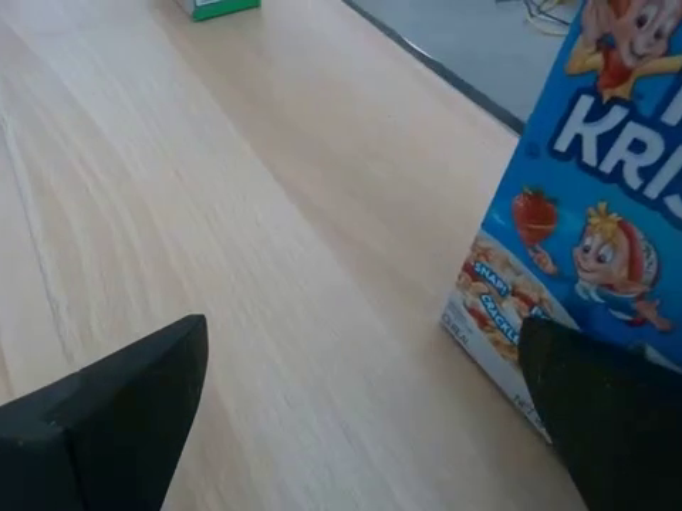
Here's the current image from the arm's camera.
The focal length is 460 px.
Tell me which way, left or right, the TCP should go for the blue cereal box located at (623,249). right
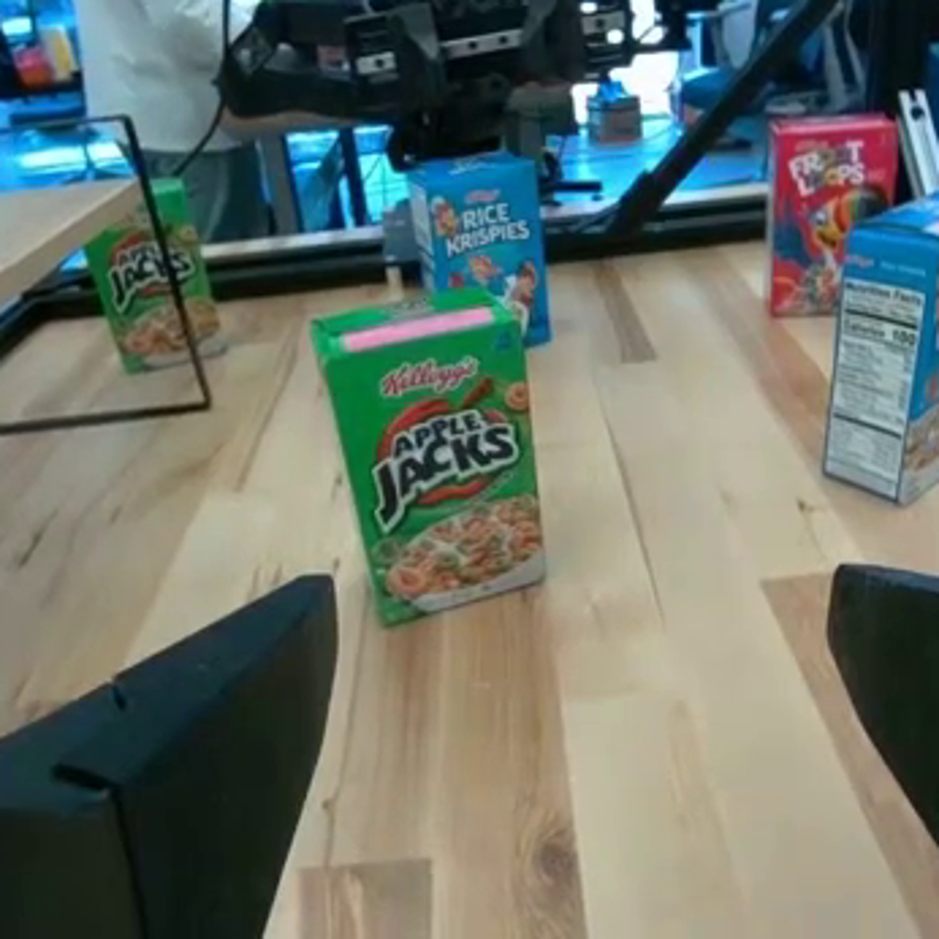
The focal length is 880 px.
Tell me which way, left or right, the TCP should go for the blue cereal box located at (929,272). right
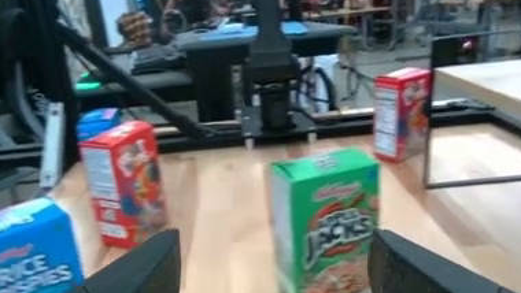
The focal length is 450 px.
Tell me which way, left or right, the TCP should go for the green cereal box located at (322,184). right
